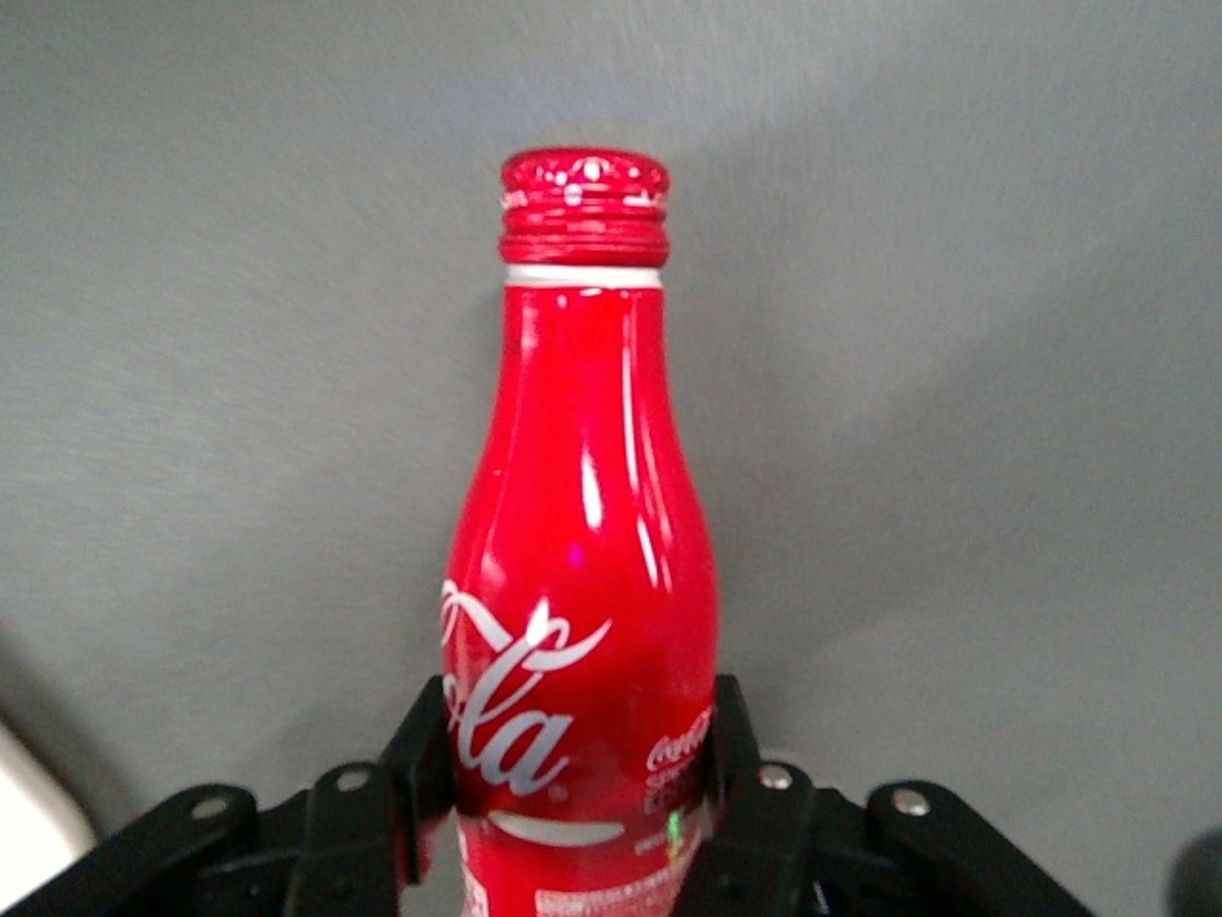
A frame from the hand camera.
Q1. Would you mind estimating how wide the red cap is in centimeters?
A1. around 1.6 cm

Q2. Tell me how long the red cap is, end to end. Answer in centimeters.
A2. around 2.5 cm

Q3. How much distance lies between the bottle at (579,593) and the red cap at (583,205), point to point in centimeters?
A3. around 5.5 cm

